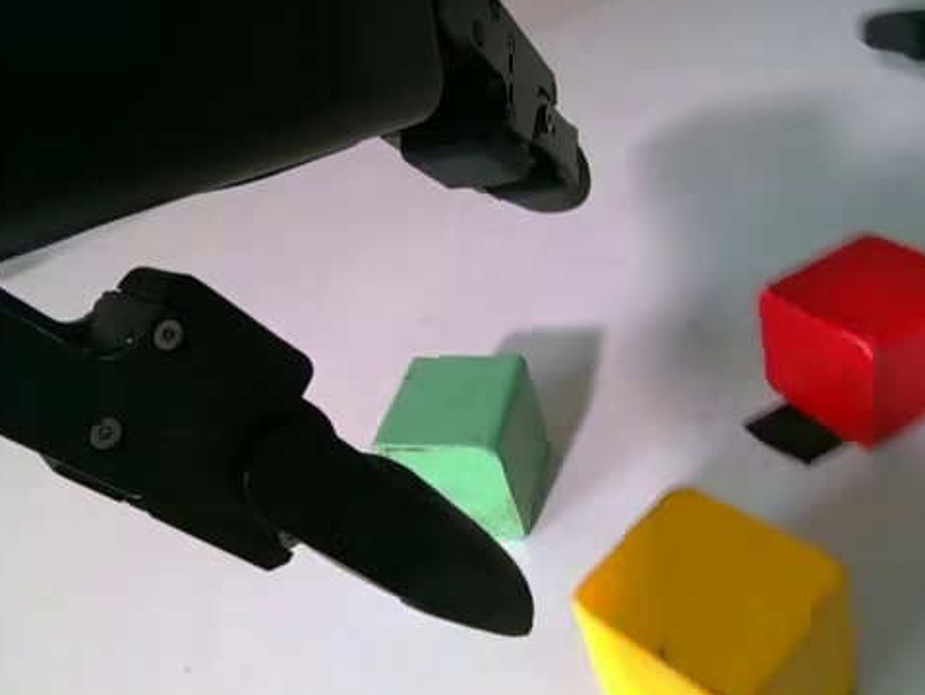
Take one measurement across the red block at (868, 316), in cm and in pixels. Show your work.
Actual span ≈ 6.1 cm
Endpoints: (834, 253), (922, 414)
Span in the image = √((922 − 834)² + (414 − 253)²) = 183 px
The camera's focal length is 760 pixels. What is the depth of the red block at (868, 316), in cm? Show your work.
Distance from the camera = focal length × actual span ÷ span in the image = 760 × 6.1 ÷ 183 = 25.3 cm
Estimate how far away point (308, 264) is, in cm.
47.0
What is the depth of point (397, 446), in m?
0.256
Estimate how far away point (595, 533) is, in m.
0.270
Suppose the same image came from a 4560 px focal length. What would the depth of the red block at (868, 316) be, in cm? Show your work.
Distance from the camera = focal length × actual span ÷ span in the image = 4560 × 6.1 ÷ 183 = 152.0 cm
